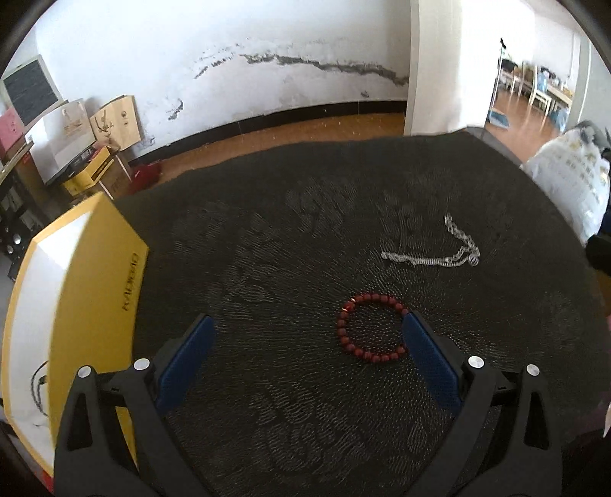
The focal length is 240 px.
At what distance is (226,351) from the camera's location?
184 mm

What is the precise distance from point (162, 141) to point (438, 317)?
174.3cm

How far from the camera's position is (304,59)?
1.05m

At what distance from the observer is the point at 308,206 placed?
276 millimetres

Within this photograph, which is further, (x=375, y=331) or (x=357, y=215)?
(x=357, y=215)

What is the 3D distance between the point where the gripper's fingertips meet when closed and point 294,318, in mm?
73

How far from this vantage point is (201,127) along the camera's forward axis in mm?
1279

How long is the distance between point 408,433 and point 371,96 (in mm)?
1679

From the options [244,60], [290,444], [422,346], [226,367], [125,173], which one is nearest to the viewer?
[422,346]

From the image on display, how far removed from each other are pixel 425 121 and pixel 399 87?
0.49 metres

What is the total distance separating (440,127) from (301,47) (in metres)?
0.95

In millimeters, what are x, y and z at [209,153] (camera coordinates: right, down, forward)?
(-611, -597, 1307)

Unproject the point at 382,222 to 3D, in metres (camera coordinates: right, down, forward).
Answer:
(0.085, -0.028, 0.250)

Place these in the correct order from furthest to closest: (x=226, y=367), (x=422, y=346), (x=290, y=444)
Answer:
(x=226, y=367), (x=290, y=444), (x=422, y=346)

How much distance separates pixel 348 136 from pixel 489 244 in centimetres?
119.2

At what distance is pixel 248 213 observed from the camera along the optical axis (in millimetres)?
280

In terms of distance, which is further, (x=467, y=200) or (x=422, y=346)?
(x=467, y=200)

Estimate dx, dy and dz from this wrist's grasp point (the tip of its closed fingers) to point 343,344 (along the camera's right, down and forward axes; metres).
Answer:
(0.031, 0.044, 0.046)

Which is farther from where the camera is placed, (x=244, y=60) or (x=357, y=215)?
(x=244, y=60)

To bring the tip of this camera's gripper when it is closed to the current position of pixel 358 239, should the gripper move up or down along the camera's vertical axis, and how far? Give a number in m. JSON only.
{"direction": "up", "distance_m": 0.043}

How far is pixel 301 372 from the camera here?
0.554 ft

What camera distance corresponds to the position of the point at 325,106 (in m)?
1.32

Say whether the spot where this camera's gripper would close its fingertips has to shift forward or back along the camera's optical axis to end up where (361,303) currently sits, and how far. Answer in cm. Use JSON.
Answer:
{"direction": "forward", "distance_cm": 6.7}

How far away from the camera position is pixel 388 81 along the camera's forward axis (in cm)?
120.5

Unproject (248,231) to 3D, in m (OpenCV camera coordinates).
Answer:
(-0.066, -0.019, 0.263)

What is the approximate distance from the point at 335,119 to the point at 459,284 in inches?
58.17

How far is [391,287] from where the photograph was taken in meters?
0.20
